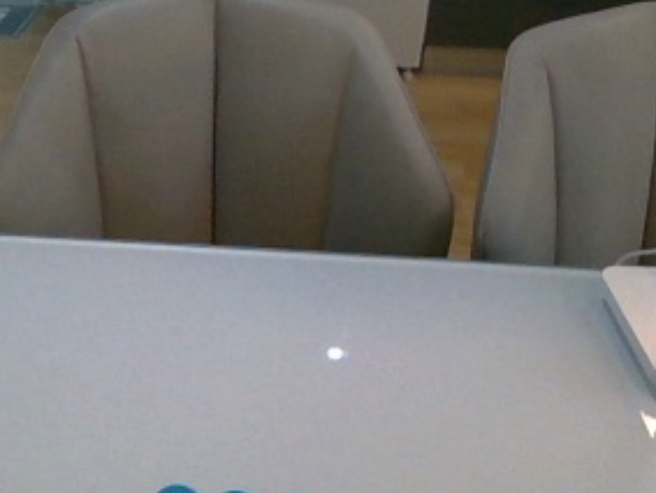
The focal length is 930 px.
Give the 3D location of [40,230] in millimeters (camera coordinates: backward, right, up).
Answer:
(-896, -285, 16)

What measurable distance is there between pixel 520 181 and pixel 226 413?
1.414ft

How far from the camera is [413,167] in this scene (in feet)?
3.036

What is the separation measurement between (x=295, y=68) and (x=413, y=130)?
13.4 cm

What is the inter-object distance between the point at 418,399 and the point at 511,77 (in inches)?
16.41

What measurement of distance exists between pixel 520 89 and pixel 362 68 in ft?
0.541

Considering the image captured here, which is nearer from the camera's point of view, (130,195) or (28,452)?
(28,452)

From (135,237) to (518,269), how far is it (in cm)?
39.3

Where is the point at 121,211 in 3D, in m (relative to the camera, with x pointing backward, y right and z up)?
(-0.962, -0.218, 0.037)

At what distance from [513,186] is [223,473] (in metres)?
0.477

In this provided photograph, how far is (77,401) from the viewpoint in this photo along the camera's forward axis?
658mm

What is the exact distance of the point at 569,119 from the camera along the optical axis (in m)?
0.976

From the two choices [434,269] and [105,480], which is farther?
[434,269]

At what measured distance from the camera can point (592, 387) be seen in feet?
2.394

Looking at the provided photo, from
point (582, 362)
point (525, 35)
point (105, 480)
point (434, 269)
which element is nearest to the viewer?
point (105, 480)

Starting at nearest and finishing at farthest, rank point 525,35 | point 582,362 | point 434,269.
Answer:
1. point 582,362
2. point 434,269
3. point 525,35

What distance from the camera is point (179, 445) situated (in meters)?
0.625

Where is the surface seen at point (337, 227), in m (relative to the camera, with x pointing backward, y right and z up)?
(-0.961, 0.008, 0.019)

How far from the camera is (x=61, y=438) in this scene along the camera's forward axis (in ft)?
2.035

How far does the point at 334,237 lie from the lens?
0.965m

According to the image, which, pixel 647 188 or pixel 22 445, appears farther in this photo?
pixel 647 188

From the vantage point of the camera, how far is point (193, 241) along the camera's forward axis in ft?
3.246

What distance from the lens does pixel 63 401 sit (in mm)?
657
